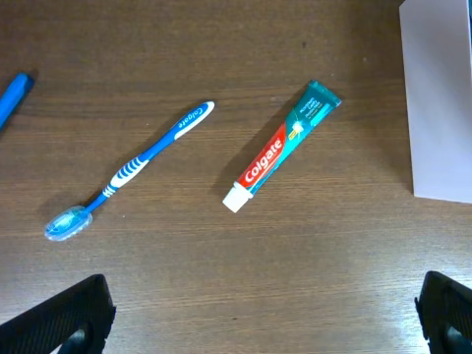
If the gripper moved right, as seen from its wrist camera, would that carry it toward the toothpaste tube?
yes
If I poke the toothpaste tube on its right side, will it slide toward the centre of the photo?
yes
